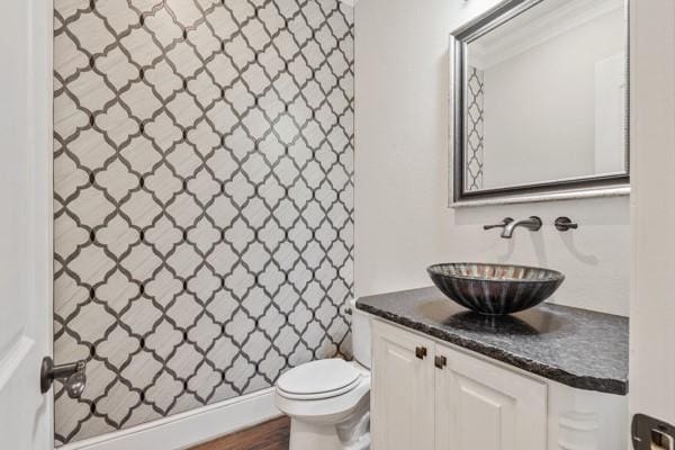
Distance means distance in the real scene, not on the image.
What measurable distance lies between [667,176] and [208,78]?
1.98 metres

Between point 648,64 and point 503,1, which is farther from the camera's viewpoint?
point 503,1

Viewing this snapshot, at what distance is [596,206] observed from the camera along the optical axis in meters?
1.16

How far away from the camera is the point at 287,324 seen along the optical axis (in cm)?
210

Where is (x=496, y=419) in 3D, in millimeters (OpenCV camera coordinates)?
(398, 485, 840)

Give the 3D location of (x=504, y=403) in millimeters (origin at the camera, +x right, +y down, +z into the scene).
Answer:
(411, 439, 828)

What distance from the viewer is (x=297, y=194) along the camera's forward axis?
215cm

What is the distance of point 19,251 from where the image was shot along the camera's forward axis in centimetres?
55

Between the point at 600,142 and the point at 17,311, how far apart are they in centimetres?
161

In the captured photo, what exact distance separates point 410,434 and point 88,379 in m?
1.48

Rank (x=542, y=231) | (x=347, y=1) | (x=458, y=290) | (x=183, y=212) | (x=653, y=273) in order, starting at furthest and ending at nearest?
1. (x=347, y=1)
2. (x=183, y=212)
3. (x=542, y=231)
4. (x=458, y=290)
5. (x=653, y=273)

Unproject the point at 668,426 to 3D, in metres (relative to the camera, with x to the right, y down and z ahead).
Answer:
(0.35, 0.21, 0.35)

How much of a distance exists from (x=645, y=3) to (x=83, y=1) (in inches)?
81.3

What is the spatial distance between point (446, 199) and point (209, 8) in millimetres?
1643

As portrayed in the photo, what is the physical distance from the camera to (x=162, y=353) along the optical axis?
5.66 ft

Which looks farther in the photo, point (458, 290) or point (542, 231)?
point (542, 231)

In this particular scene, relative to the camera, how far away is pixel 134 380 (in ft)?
5.44

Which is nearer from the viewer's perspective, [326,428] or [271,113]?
[326,428]

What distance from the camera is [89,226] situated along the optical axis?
1.56 m

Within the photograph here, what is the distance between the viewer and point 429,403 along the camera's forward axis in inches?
40.4

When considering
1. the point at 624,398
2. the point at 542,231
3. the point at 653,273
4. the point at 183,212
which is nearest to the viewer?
the point at 653,273

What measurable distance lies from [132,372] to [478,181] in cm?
190

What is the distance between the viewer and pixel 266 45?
204cm
